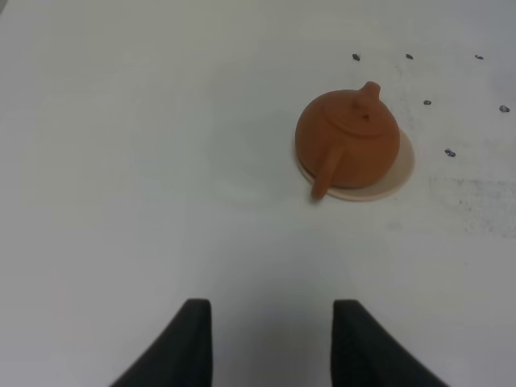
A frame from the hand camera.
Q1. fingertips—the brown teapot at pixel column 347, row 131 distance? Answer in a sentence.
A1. From the fingertips, the distance to the brown teapot at pixel column 347, row 131 comes to 279 mm.

